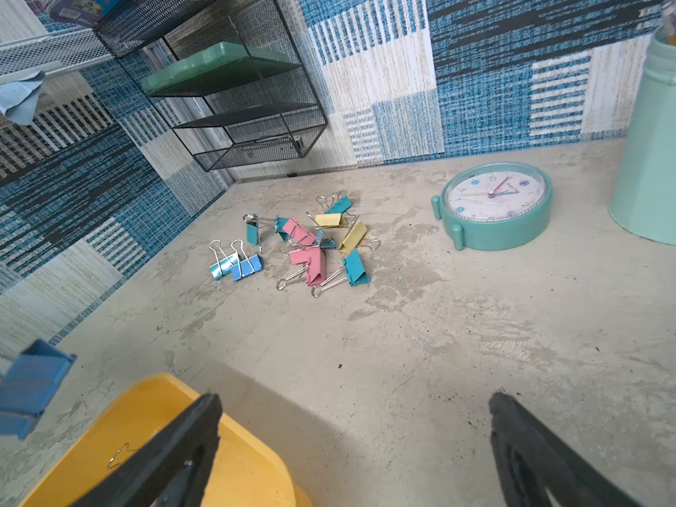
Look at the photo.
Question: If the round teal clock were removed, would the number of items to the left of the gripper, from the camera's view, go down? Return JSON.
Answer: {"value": "no"}

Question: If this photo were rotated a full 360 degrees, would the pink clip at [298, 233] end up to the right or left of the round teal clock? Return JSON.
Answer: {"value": "left"}

